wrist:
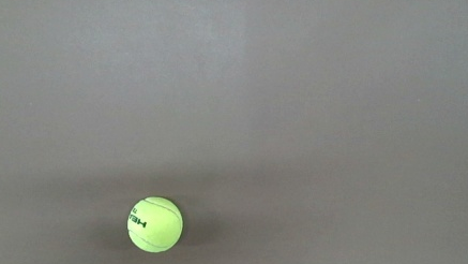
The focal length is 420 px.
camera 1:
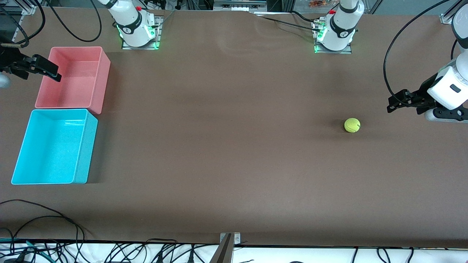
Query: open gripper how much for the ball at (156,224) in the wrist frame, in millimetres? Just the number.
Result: 65
